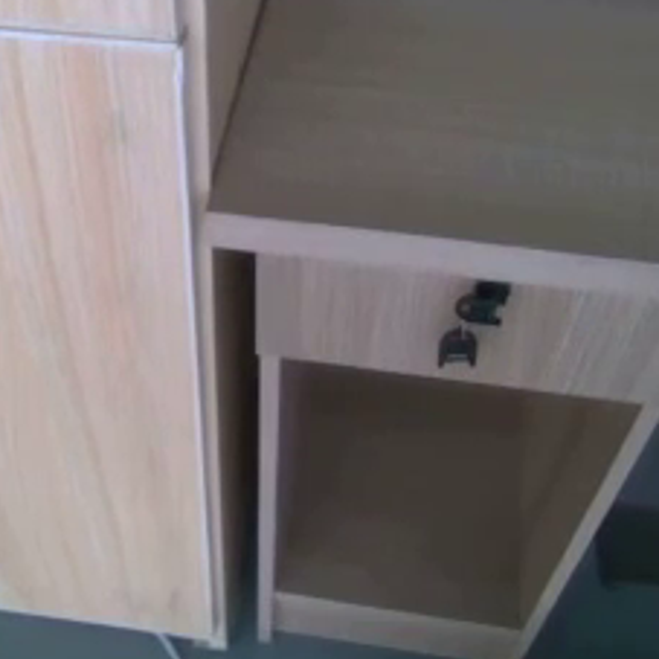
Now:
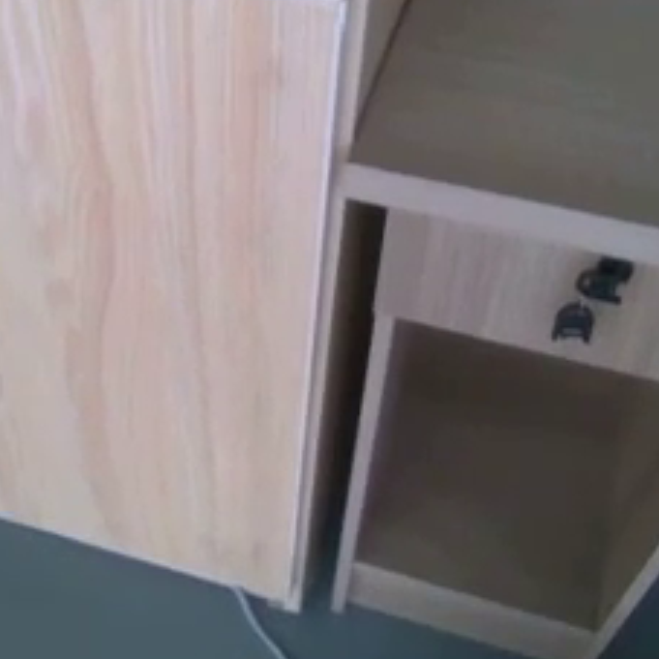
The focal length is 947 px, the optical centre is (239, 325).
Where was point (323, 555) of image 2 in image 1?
[242, 591]
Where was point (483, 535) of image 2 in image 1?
[400, 547]
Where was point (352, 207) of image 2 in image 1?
[219, 256]
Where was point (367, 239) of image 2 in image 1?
[238, 287]
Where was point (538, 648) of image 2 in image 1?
[467, 652]
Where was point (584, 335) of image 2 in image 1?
[470, 357]
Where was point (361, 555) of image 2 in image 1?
[281, 586]
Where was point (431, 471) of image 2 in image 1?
[342, 488]
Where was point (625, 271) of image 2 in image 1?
[502, 293]
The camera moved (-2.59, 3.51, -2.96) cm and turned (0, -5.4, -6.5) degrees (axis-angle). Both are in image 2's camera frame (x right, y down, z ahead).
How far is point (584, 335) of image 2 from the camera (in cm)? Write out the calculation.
Same point in image 1: (470, 357)
Lens distortion: small
Corrected for the turn = (470, 357) rotated by (0, 5.4, 6.5) degrees = (562, 390)
Parallax in y = 390 - 335 = 55 px
Pixels from centre = 390 - 325 = 65 px
Depth = (focal length · move down - pixels from centre · move ahead) / parallax = (947 · 3.51 - 65 · (-2.96)) / 55 = (3323.97 - (-192.4)) / 55 = 3516.37 / 55 = 63.9 cm
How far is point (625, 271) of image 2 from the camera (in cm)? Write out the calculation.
Same point in image 1: (502, 293)
Lens distortion: small
Corrected for the turn = (502, 293) rotated by (0, 5.4, 6.5) degrees = (603, 328)
Parallax in y = 328 - 271 = 57 px
Pixels from centre = 328 - 325 = 3 px
Depth = (focal length · move down - pixels from centre · move ahead) / parallax = (947 · 3.51 - 3 · (-2.96)) / 57 = (3323.97 - (-8.88)) / 57 = 3332.85 / 57 = 58.5 cm
